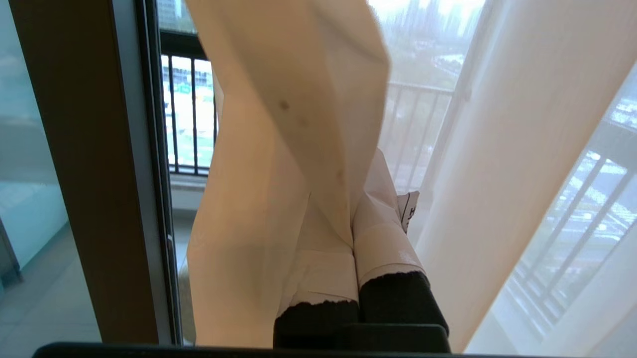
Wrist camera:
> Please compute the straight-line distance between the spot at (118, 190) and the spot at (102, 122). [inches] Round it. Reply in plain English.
Close to 4 inches.
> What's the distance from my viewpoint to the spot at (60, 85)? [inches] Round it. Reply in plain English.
Around 13 inches.
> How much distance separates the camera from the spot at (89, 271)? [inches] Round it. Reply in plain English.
Estimated at 18 inches.
